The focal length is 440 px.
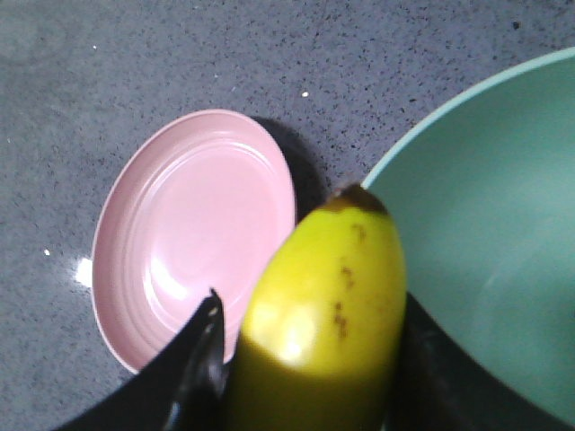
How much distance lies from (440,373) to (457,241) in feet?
0.454

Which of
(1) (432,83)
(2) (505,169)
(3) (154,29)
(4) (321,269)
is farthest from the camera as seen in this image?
(3) (154,29)

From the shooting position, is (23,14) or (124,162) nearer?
(124,162)

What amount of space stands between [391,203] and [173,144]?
0.786 feet

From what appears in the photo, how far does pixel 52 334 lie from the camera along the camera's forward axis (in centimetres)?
40.2

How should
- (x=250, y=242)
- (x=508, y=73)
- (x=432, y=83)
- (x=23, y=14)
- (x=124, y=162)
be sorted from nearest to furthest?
(x=508, y=73), (x=432, y=83), (x=250, y=242), (x=124, y=162), (x=23, y=14)

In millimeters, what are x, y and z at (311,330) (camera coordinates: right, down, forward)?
(4, 24, 86)

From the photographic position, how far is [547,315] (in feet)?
0.666

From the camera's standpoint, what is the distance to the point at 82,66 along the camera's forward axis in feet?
1.744

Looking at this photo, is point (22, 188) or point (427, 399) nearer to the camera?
point (427, 399)

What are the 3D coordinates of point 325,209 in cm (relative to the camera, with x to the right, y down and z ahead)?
(0.8, 0.1, 10.3)

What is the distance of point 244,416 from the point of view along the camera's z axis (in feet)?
0.291

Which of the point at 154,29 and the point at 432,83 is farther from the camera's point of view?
the point at 154,29

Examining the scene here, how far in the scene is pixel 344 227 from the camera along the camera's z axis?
96 millimetres

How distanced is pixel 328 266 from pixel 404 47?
0.249 meters

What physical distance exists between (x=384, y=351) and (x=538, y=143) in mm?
135

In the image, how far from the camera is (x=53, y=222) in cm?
45.9

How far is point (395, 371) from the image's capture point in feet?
0.261

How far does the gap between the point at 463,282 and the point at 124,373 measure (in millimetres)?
264

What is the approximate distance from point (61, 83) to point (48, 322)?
0.976ft

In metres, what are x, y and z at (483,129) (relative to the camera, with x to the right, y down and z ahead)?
(0.076, -0.030, 0.174)

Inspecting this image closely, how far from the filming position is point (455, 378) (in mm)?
76

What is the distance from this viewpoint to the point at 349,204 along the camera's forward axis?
0.101 m
